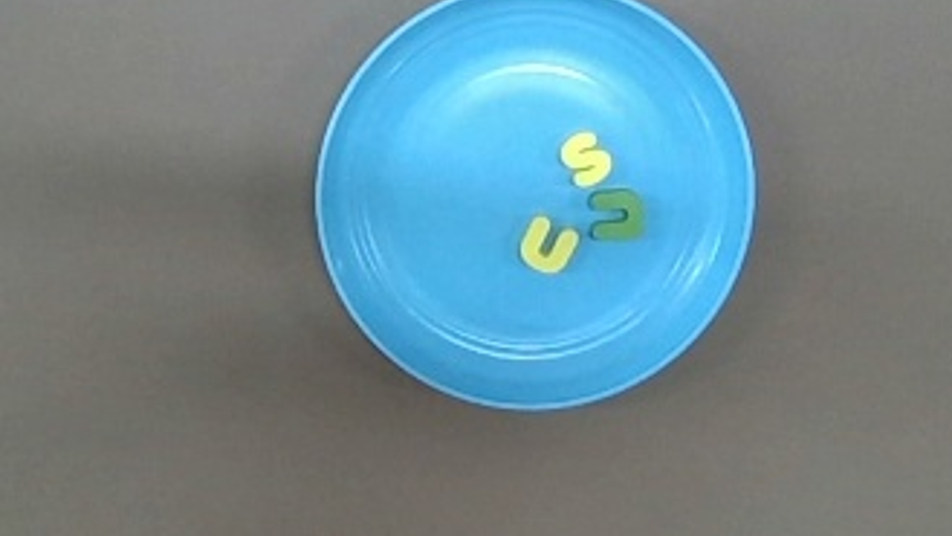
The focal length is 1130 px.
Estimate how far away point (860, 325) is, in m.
0.54
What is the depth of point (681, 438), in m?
0.55
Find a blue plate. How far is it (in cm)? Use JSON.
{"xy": [536, 183], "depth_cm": 52.1}
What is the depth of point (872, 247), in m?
0.53
